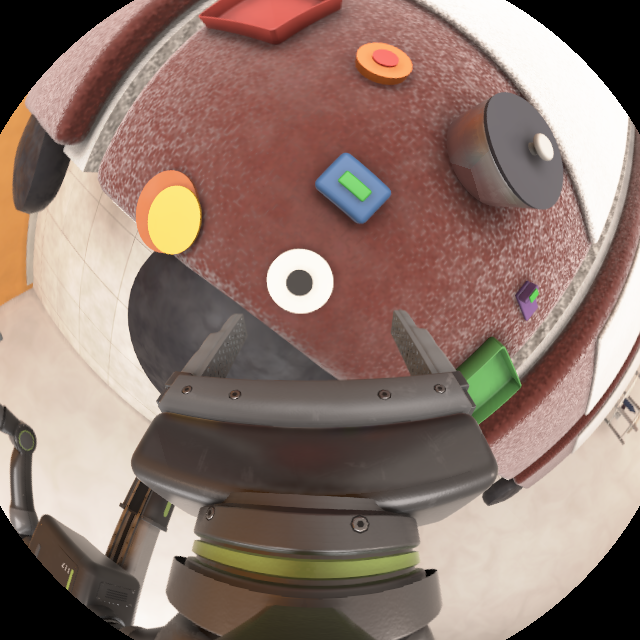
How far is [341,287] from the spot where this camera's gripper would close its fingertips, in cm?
8.5

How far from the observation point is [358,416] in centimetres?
6.1

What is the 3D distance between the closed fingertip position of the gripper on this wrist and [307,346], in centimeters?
11.3

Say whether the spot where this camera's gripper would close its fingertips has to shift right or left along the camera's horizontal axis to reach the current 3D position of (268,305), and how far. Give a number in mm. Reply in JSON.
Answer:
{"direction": "left", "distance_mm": 56}

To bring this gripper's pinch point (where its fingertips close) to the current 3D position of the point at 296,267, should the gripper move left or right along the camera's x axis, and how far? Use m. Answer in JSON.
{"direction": "left", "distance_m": 0.022}

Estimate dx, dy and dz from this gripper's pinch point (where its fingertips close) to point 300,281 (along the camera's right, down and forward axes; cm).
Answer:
(-1.8, -4.2, 6.2)

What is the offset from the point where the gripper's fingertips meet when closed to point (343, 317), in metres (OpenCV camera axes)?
(0.028, -0.005, 0.087)

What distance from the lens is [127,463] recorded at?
1058 mm

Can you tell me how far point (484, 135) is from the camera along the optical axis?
0.102 meters

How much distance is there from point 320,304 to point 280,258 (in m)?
0.065

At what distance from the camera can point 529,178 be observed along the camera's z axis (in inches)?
4.15

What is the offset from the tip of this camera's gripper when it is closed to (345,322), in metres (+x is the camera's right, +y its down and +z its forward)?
(0.031, 0.000, 0.090)

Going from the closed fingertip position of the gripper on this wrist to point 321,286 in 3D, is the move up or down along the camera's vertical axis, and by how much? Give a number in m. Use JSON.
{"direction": "up", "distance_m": 0.038}

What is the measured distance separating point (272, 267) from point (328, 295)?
66mm

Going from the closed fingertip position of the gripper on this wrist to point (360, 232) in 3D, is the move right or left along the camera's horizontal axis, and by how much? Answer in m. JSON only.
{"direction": "right", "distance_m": 0.042}

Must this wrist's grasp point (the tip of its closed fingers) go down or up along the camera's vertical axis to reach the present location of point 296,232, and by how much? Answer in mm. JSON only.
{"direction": "up", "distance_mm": 91}

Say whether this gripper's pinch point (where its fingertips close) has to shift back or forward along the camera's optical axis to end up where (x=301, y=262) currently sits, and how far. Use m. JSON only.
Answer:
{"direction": "forward", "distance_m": 0.057}

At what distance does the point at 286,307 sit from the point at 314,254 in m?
0.065

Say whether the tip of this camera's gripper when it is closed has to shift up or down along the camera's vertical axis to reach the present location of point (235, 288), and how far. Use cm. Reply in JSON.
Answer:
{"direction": "up", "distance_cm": 3.8}

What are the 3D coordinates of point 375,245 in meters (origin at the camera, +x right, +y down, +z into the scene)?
(0.057, -0.077, 0.216)
